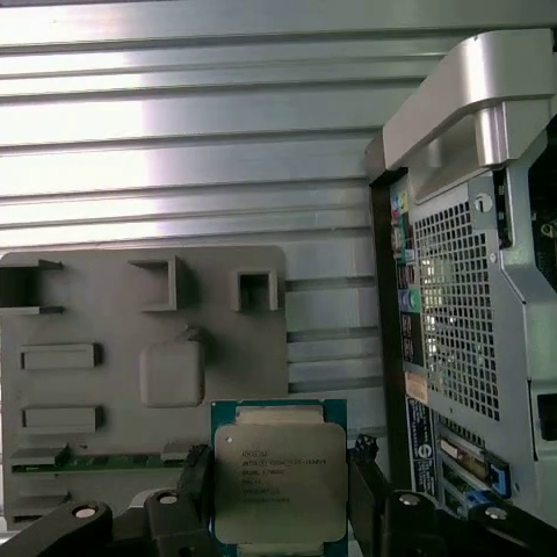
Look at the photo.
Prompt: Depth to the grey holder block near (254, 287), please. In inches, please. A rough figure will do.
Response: Roughly 14 in.

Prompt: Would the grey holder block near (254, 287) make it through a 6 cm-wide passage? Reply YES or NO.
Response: YES

